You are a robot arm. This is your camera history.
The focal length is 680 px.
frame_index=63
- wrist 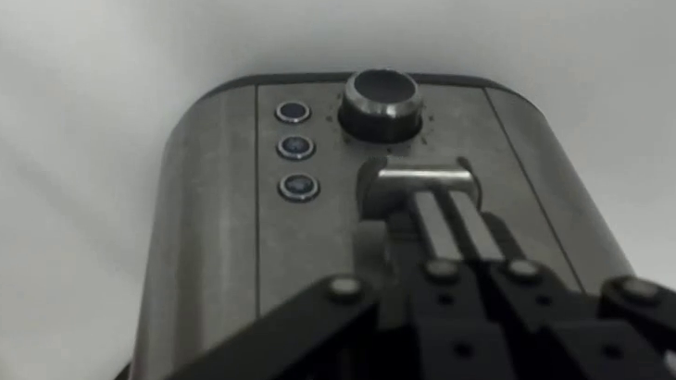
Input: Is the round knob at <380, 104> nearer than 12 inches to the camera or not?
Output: Yes.
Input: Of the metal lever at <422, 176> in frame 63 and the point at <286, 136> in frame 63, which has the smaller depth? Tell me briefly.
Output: The metal lever at <422, 176> in frame 63 is the nearer one.
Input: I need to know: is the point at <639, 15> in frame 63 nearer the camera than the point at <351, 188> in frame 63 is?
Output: No.
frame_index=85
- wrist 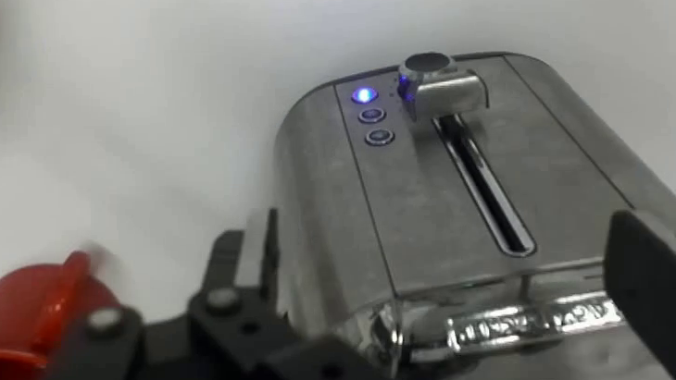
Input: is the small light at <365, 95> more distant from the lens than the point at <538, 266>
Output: Yes.
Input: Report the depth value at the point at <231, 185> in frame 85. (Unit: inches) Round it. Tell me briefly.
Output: 14 inches.
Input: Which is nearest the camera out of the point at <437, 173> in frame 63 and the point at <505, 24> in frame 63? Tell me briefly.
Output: It's the point at <437, 173> in frame 63.
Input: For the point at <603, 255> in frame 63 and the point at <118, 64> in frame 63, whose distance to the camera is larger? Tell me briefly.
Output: The more distant is the point at <118, 64> in frame 63.
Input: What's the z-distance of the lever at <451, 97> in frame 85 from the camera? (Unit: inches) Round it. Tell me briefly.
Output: That's 10 inches.
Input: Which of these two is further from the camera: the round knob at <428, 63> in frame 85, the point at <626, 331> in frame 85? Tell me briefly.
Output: The round knob at <428, 63> in frame 85, it's more distant.
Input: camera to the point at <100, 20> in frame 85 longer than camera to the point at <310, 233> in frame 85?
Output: Yes.
